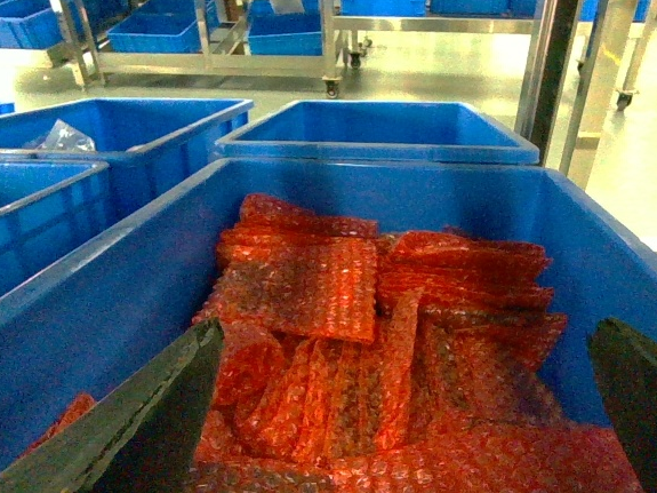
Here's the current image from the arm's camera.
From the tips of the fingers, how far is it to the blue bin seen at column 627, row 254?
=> Roughly 9.7 inches.
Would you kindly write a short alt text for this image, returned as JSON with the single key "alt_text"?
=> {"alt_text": "Red bubble-wrap-like pouches piled in a blue plastic bin, with dark gripper fingers at the edges and more blue bins behind."}
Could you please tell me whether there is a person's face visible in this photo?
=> No, there is no person's face visible.
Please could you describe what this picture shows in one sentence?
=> A gripper's dark fingers reach over a blue plastic bin holding a pile of red, bubble-textured packaging, with other blue bins and metal racks in the background.
